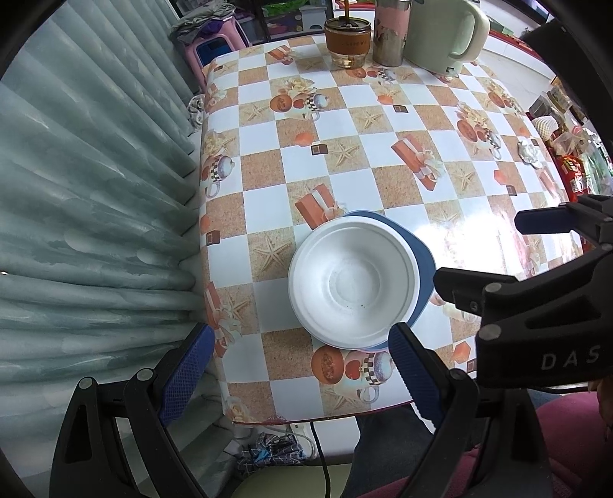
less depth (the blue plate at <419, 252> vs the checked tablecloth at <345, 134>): blue plate
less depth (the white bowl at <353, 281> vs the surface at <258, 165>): white bowl at <353, 281>
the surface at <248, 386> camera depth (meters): 0.283
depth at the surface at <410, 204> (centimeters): 30.4
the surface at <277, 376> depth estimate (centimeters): 28.2
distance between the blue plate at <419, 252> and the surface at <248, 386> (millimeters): 276
